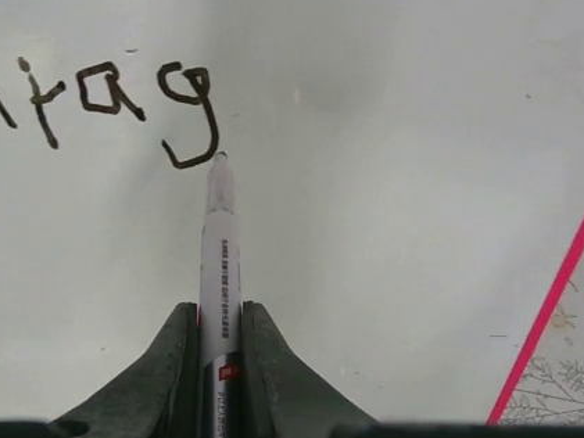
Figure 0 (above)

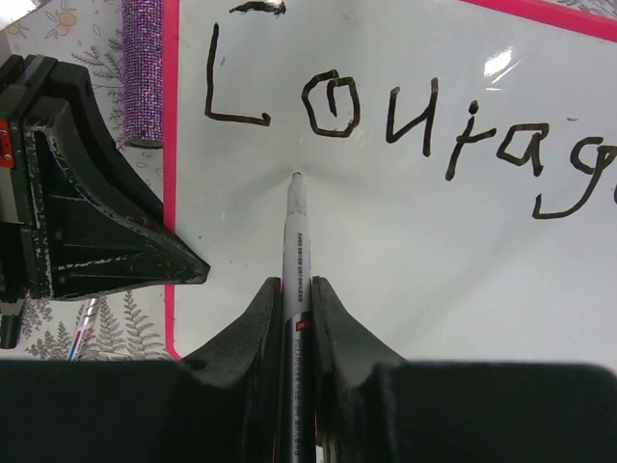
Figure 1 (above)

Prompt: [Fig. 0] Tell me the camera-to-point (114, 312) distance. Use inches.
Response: 11.1

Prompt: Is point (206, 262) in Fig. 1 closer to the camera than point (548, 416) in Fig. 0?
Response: Yes.

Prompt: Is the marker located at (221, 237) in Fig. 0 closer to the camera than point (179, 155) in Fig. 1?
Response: Yes.

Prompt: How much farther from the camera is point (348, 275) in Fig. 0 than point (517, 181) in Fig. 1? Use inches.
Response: 3.5

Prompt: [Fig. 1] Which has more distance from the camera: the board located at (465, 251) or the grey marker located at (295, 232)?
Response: board

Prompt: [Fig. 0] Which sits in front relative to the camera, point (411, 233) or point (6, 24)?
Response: point (6, 24)

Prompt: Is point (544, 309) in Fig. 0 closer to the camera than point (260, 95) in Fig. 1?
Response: No.

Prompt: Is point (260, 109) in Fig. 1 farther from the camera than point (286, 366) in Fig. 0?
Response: Yes.

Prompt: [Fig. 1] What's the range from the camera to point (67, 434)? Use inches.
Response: 1.2

